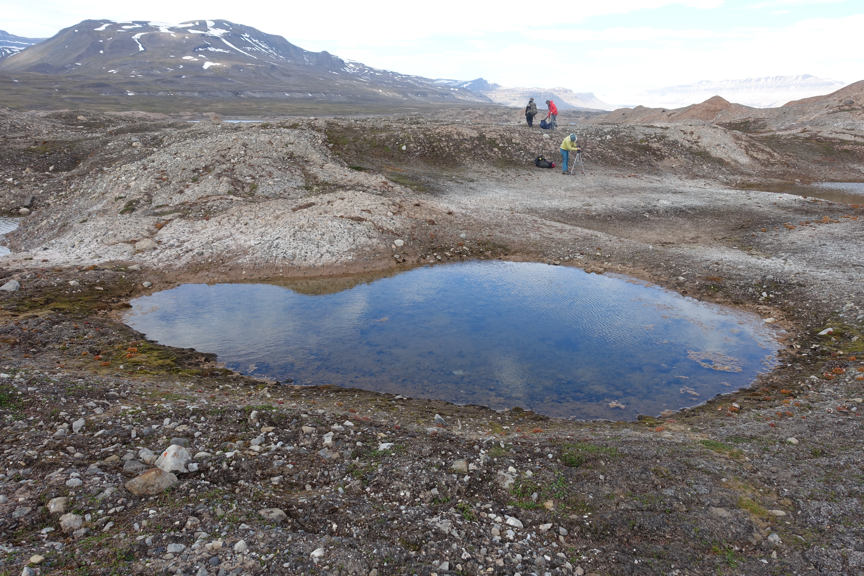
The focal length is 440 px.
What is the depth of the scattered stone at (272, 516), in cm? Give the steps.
Edge pixels: (259, 510), (285, 519)
Real span ~ 33.0 cm
Span in the image = sqrt((285 - 259)**2 + (519 - 510)**2) = 28 px
Distance from the camera = focal length * real span / span in the image = 440 * 33.0 / 28 = 518.6 cm
